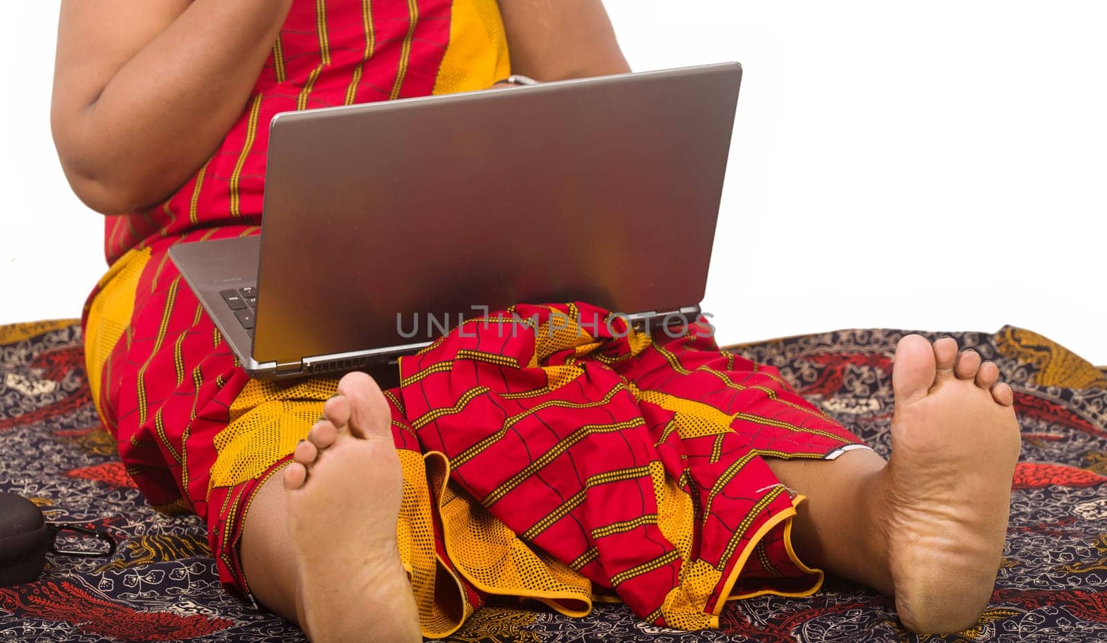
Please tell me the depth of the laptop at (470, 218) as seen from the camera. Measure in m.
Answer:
I'd say 1.37m.
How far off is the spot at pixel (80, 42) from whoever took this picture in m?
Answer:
Approximately 1.56m.
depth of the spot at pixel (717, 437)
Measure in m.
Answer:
Roughly 1.42m.
